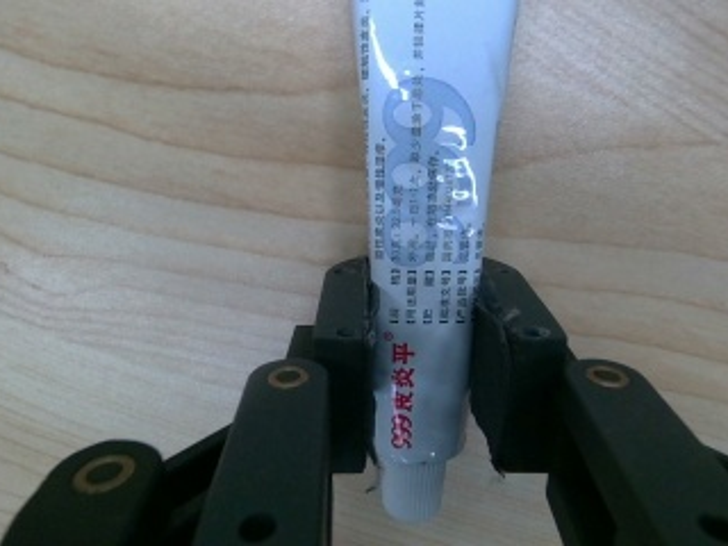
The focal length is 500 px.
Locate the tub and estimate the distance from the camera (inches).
no tub in view
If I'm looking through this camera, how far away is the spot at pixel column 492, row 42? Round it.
3 in
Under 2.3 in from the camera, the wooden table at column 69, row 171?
no
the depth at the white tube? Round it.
3 in
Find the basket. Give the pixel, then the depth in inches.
not in the image
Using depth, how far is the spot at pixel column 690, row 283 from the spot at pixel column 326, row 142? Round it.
3 in
